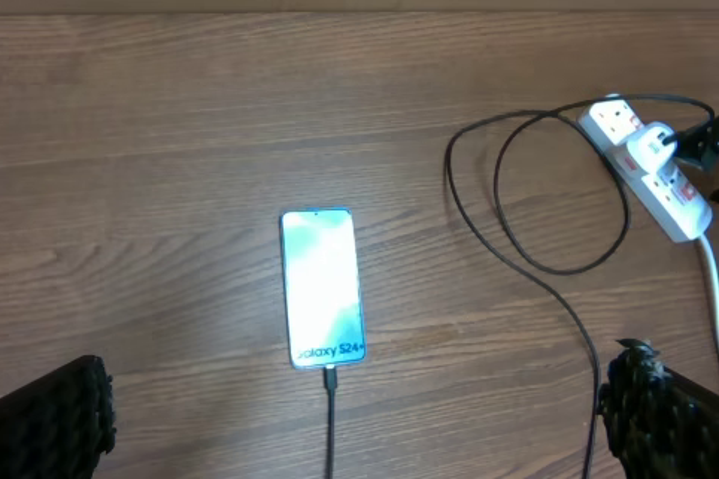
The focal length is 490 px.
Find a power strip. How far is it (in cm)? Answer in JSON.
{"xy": [627, 138], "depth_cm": 58.9}
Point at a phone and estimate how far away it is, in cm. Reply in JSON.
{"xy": [318, 238], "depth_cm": 50.7}
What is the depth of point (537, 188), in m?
0.590
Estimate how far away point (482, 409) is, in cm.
50.9
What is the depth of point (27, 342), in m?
0.433
